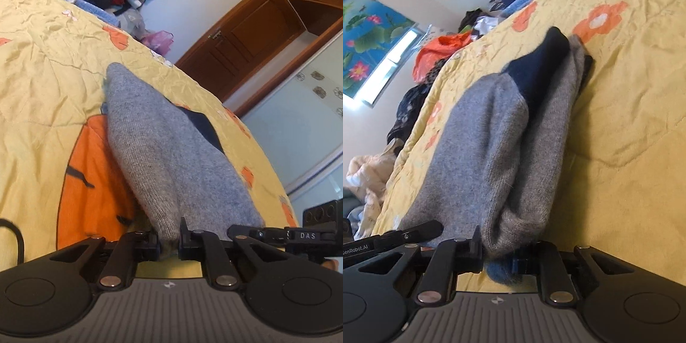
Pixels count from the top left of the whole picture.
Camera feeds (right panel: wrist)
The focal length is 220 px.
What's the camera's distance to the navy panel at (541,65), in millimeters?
The depth is 174 millimeters.

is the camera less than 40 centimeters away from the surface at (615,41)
yes

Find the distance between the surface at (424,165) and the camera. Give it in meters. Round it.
That's 0.46 meters.

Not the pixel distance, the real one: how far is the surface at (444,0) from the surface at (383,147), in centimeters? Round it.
It comes to 205 centimeters.

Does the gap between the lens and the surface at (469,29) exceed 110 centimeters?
yes

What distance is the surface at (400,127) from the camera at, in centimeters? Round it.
The camera is 99 centimeters from the surface at (400,127).

